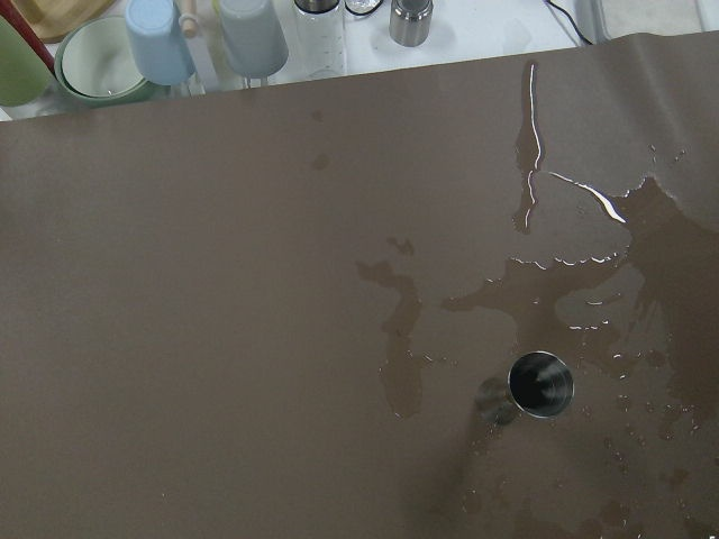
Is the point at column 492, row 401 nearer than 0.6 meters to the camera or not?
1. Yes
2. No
1
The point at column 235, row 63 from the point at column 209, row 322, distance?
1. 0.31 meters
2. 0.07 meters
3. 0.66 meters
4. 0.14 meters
1
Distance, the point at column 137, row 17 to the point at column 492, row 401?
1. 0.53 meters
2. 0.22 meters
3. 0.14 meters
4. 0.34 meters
1
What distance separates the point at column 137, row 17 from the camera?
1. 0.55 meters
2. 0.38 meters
1
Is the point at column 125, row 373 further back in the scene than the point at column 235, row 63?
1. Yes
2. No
2
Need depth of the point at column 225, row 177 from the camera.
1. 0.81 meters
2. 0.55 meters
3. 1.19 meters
2
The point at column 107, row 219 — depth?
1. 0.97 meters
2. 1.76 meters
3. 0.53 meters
3
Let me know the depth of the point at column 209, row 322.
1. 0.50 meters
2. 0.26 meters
1
